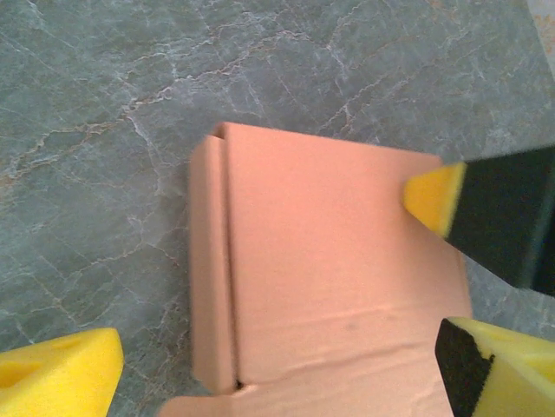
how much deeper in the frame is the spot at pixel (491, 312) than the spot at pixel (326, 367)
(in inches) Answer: About 5.2 inches
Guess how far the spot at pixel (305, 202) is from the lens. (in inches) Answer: About 6.0 inches
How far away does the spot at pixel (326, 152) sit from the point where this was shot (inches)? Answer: About 6.6 inches
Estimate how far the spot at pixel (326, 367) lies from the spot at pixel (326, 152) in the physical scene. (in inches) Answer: About 3.8 inches
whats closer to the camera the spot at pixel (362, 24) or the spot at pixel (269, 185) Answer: The spot at pixel (269, 185)
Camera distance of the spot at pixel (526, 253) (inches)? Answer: About 5.2 inches
